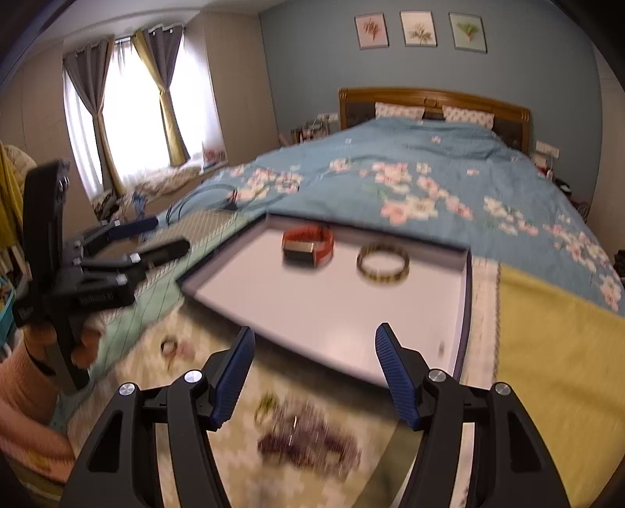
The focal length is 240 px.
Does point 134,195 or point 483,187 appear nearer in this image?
point 483,187

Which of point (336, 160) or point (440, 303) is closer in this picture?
point (440, 303)

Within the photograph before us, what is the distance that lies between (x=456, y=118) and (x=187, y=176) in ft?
7.875

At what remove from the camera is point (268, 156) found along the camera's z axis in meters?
1.240

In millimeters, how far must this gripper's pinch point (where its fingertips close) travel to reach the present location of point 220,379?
65

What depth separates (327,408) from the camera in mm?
158

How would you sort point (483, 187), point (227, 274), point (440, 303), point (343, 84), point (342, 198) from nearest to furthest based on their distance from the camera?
point (440, 303), point (227, 274), point (342, 198), point (483, 187), point (343, 84)

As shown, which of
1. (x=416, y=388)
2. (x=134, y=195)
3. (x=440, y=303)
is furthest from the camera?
(x=134, y=195)

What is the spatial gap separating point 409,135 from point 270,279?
4.913 feet

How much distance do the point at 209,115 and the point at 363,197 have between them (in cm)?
237.9

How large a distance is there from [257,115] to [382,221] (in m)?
2.626

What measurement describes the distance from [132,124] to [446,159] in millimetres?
2645

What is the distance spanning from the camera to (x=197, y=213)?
49.3cm

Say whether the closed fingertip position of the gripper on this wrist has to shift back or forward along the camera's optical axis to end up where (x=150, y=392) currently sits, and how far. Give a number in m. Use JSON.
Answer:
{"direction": "back", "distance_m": 0.065}

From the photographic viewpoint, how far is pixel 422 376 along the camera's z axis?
7.5cm

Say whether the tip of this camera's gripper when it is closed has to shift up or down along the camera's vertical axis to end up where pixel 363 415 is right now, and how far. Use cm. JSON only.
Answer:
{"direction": "down", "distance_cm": 6.9}

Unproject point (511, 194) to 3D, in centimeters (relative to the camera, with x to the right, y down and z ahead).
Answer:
(74.1, -28.5, 63.8)

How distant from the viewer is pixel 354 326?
0.703ft

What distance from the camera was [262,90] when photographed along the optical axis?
220.2cm

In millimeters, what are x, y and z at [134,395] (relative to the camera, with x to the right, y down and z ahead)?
(-60, 42, 55)

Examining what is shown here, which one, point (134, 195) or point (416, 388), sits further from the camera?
point (134, 195)

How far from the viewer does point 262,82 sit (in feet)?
7.068

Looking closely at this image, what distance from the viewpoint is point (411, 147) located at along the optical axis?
1.030 meters

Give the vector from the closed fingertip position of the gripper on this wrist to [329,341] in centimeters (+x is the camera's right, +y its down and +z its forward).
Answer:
(1.3, 2.6, 7.6)

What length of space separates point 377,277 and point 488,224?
1.465 feet

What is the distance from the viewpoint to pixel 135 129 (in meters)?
1.563

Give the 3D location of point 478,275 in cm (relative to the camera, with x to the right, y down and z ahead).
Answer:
(19.5, 0.5, 23.7)
